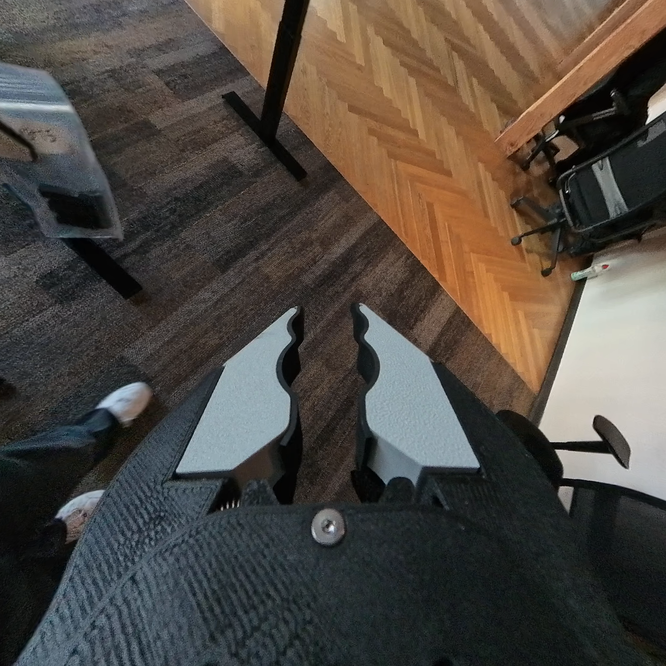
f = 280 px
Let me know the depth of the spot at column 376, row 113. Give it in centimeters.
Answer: Roughly 193.4 cm from the viewpoint.
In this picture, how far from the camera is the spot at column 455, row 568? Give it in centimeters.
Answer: Estimated at 4.5 cm.
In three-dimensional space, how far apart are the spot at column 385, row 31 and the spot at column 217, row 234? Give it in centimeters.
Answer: 232.2 cm or so.
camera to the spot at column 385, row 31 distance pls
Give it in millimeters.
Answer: The camera is 2199 mm from the spot at column 385, row 31.
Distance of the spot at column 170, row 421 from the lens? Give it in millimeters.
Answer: Estimated at 75 mm.
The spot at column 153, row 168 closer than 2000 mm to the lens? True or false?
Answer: true
